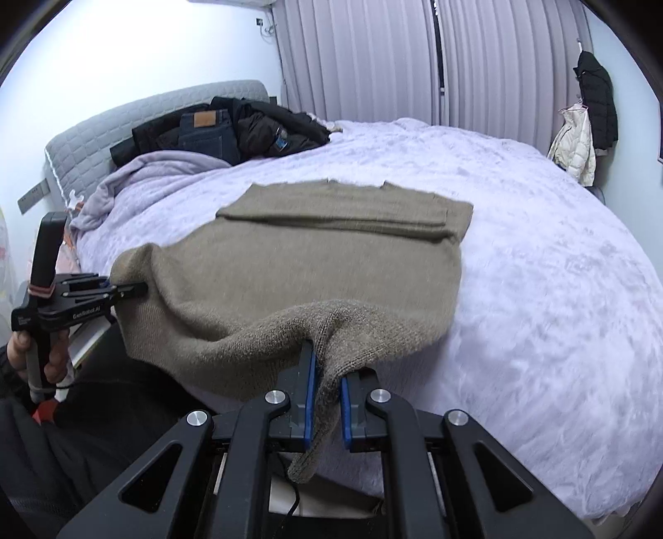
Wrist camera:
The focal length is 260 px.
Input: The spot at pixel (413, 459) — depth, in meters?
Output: 0.050 meters
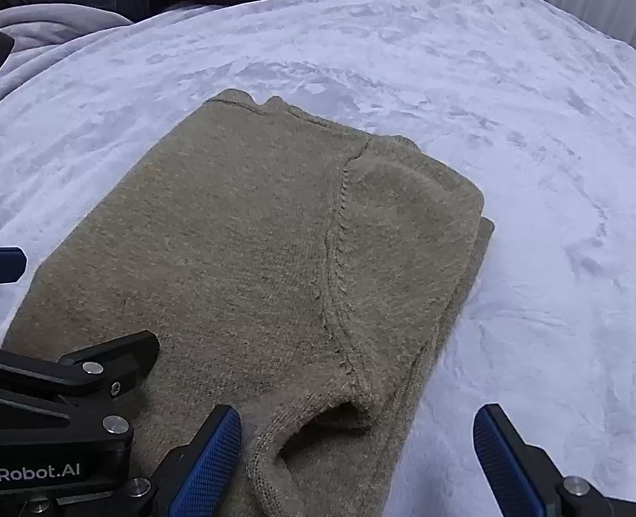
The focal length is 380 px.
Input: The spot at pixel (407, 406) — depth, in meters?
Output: 0.127 meters
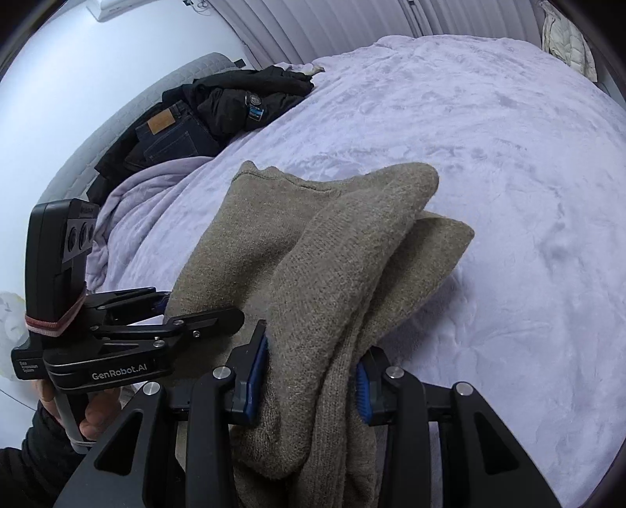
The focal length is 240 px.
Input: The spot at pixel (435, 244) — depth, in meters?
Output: 0.120 meters
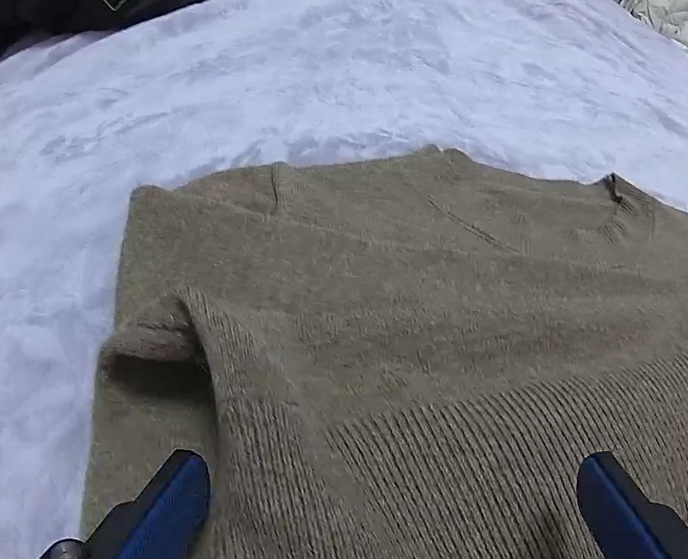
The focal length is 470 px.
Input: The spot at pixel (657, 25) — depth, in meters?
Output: 1.325 meters
